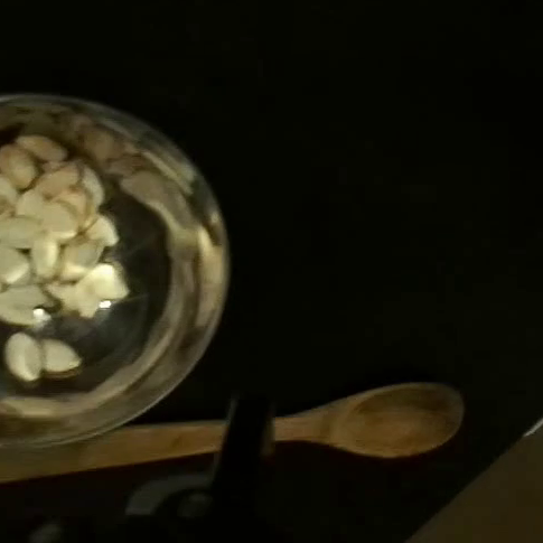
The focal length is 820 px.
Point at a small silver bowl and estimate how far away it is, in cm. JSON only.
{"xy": [149, 319], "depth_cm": 30.8}
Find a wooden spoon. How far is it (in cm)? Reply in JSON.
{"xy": [396, 424], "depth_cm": 44.6}
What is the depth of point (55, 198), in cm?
29.1
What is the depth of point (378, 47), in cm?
34.5
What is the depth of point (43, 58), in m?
0.285
